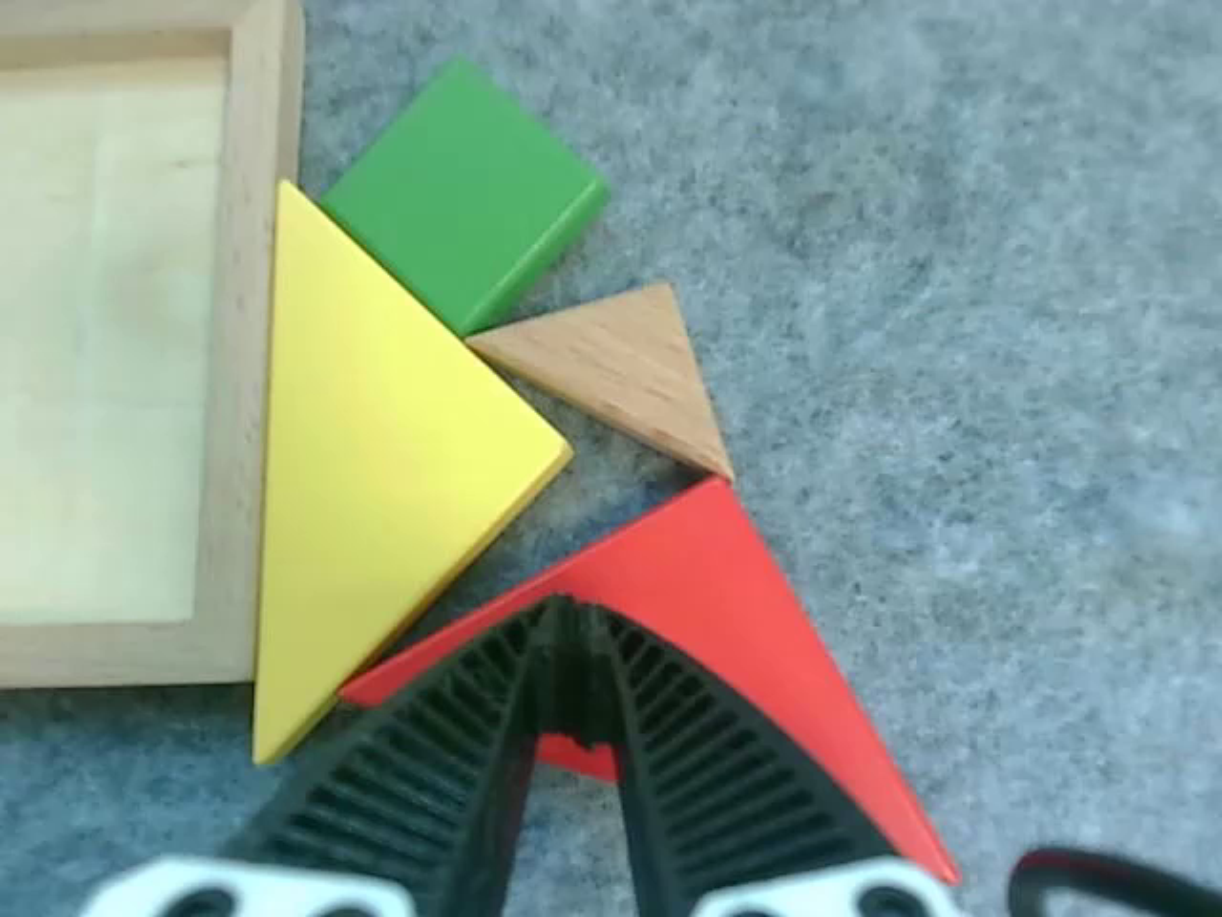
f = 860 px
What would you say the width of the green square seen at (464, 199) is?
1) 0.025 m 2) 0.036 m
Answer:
2
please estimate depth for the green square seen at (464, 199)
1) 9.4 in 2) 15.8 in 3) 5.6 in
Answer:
3
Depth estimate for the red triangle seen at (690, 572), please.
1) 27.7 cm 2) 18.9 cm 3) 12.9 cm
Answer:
3
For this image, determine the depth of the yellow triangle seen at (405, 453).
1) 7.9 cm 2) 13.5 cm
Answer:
2
